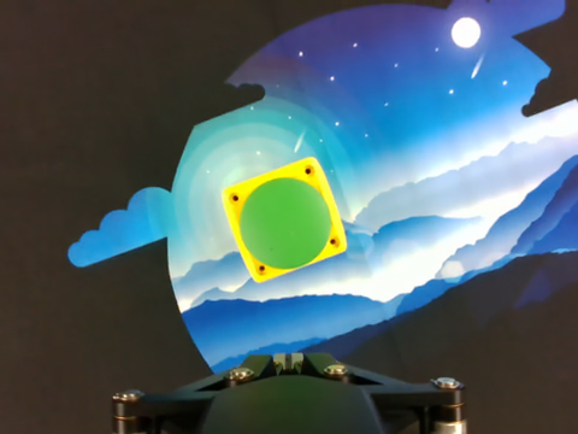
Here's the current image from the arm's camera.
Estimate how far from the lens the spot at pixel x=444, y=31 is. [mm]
423 mm
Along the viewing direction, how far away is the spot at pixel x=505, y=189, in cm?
43.8 cm
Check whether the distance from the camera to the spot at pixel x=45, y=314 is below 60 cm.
yes
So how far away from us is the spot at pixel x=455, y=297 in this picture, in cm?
44.7 cm
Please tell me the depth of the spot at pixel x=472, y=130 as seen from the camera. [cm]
43.2 cm
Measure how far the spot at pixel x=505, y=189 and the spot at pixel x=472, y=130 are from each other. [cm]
5.5 cm
